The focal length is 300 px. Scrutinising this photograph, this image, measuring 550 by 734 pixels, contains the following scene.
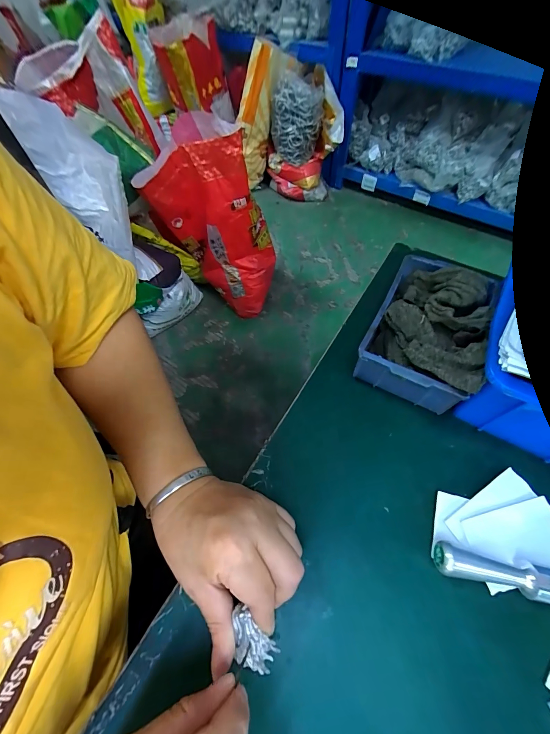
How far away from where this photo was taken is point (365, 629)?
0.685 feet

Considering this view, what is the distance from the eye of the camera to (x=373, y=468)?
264 mm

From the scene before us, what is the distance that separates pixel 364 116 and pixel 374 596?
1.730 m

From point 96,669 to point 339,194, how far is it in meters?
1.824

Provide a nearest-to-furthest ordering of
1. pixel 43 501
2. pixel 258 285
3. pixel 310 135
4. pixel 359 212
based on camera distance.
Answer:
pixel 43 501 < pixel 258 285 < pixel 310 135 < pixel 359 212

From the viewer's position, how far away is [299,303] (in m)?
1.286

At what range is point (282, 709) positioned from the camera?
0.191 m

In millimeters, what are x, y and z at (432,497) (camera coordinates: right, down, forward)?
(131, 108, 247)

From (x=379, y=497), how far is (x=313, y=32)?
161.3 centimetres

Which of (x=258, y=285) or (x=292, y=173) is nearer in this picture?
(x=258, y=285)

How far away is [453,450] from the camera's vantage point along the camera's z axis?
10.57 inches

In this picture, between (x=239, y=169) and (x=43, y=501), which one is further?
(x=239, y=169)

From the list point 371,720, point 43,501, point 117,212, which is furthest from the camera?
point 117,212

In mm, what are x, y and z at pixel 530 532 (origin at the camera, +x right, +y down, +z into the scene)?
(198, 128, 231)

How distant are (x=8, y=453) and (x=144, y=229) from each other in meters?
1.121

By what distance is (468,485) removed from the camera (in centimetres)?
24.9

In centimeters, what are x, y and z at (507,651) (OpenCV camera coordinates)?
(15.9, 19.5, 20.4)

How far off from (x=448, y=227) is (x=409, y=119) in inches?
19.45

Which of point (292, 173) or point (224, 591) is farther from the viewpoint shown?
point (292, 173)

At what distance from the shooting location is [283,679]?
0.648 ft

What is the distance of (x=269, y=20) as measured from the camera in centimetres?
117.0

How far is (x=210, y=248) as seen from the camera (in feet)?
3.569

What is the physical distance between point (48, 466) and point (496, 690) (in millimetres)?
307
